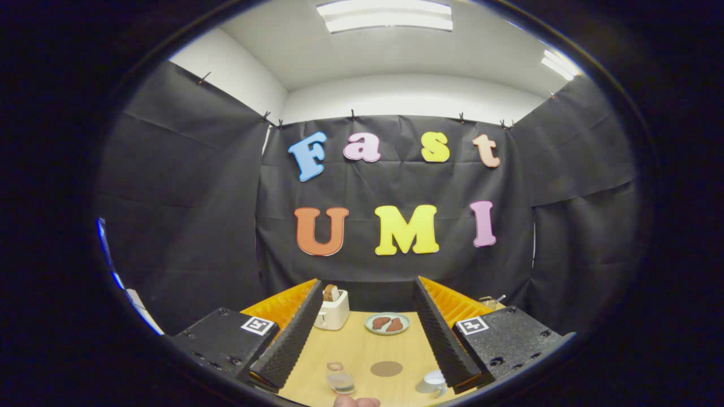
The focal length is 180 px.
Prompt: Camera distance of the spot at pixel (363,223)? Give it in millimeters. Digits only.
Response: 975

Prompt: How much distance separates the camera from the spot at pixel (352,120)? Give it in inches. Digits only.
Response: 45.1

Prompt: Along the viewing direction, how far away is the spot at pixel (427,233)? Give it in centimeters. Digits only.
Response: 93.3

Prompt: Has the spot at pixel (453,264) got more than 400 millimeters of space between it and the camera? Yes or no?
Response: Yes.

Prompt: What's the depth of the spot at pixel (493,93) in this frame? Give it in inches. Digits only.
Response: 53.8

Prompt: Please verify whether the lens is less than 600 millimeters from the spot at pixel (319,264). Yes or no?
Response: No.

